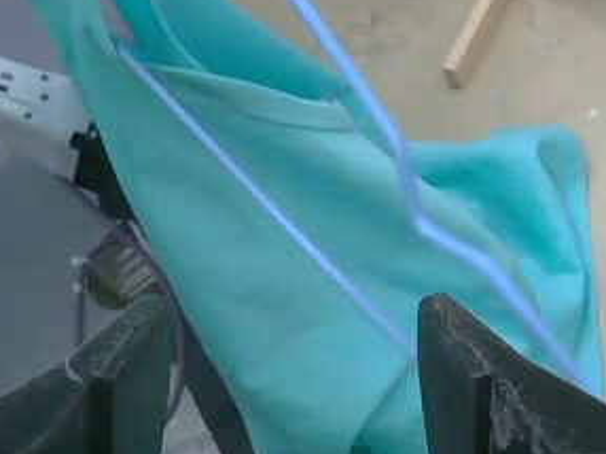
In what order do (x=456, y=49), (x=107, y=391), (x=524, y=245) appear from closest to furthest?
(x=107, y=391), (x=524, y=245), (x=456, y=49)

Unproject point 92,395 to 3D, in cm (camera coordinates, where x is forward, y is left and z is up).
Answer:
(9.6, 2.4, -1.9)

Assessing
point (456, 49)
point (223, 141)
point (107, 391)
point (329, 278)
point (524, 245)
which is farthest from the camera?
point (456, 49)

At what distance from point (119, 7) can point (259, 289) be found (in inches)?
5.85

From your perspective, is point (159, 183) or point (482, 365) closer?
point (482, 365)

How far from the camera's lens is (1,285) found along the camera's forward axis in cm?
78.3

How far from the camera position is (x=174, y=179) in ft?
1.270

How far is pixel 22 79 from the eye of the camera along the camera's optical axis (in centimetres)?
59.7

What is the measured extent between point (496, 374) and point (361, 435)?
0.364 m

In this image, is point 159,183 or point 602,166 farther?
point 602,166

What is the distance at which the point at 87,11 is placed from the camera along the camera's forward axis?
34.0cm

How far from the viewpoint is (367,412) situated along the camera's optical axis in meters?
0.434

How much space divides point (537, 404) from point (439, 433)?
0.034 m

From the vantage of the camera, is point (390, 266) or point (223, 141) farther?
point (390, 266)

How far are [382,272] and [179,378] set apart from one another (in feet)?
0.879

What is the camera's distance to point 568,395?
0.096 metres

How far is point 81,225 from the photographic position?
78.0cm

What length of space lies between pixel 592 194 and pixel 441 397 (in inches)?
20.17

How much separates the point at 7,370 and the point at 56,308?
0.219ft

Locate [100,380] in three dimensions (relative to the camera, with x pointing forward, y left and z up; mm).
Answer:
(100, 24, -18)

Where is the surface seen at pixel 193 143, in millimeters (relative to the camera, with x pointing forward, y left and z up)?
(380, 50, 38)

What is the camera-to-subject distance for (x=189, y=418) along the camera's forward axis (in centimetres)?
63.0

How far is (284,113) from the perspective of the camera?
0.374 meters
